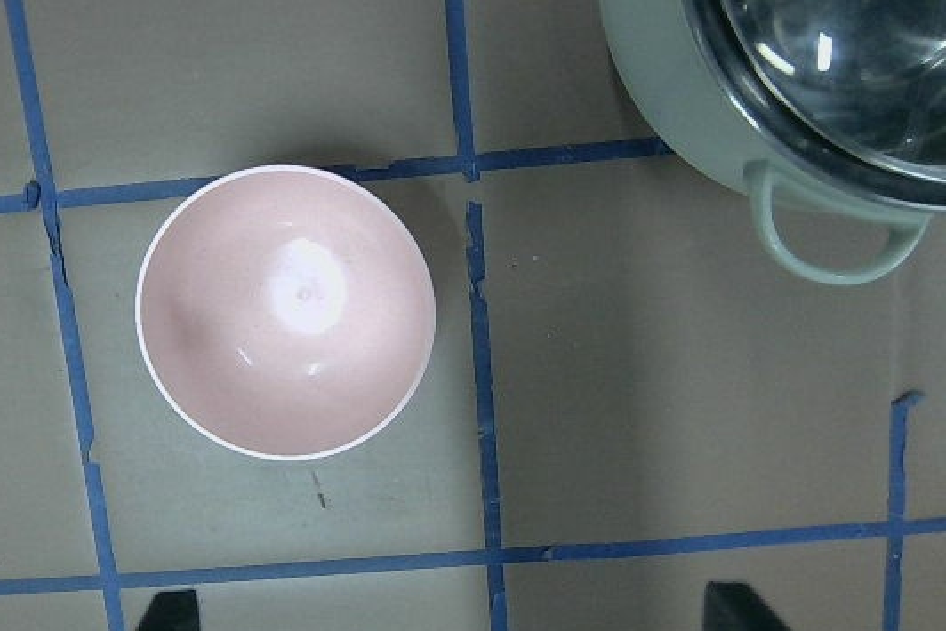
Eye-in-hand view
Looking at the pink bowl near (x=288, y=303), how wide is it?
About 0.148 m
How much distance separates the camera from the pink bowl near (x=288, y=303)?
About 0.467 m
